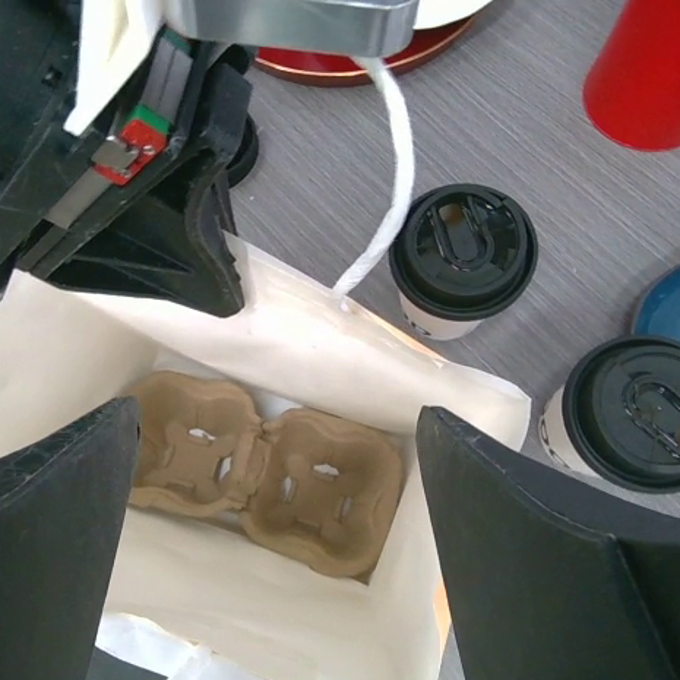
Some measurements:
How far forward must the end effector still travel before its fingertips come level with the small cup at (642, 417), in cm? No need to be exact. -> About 9cm.
Am I to the right of the small cup at (642, 417), meaning I should slide left? -> No.
